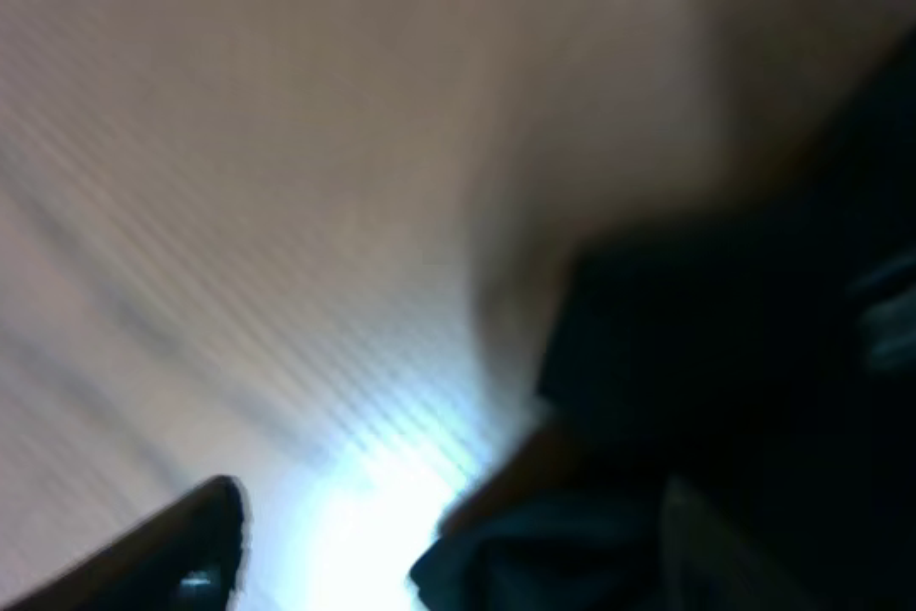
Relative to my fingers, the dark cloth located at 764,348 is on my right.
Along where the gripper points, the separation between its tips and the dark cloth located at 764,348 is 8 centimeters.
